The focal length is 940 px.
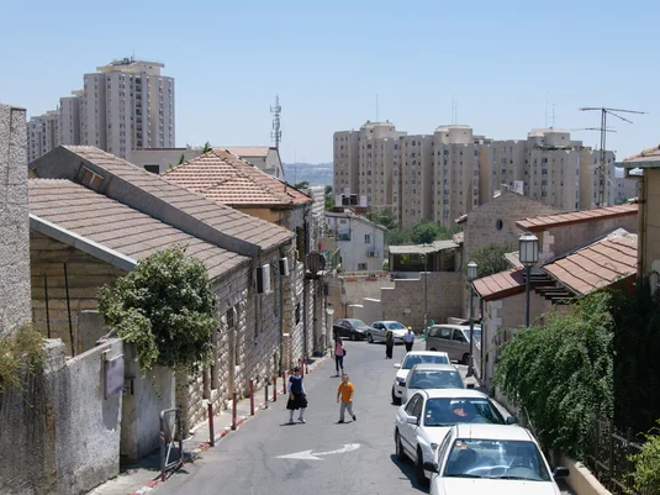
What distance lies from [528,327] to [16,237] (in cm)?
986

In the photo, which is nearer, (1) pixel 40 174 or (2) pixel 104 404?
(2) pixel 104 404

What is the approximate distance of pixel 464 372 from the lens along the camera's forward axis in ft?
110

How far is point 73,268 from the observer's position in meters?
17.6

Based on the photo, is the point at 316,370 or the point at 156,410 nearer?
the point at 156,410

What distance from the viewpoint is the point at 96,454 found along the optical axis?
13680 millimetres

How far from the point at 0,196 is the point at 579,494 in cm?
922

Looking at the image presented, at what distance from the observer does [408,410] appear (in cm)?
1656

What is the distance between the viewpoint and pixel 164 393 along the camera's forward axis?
17374mm

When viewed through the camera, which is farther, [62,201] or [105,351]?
[62,201]

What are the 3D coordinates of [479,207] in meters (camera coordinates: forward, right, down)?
(62.95, 10.04, -2.65)

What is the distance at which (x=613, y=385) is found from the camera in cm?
1494

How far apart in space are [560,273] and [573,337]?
5.32 m

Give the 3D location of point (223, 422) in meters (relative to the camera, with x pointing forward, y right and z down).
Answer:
(21.50, -2.43, 4.02)

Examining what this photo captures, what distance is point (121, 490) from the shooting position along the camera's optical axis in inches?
539

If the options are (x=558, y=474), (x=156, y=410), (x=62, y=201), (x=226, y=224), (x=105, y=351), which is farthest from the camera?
(x=226, y=224)

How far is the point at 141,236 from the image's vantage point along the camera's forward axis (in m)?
20.3

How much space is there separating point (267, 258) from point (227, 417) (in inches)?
285

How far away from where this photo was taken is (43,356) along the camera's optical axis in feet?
38.4

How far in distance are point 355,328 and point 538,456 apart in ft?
142

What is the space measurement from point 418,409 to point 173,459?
4.38 m

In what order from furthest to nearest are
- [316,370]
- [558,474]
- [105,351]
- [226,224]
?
[316,370], [226,224], [105,351], [558,474]

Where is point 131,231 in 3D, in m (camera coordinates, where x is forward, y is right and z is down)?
(20.35, -4.31, -0.35)
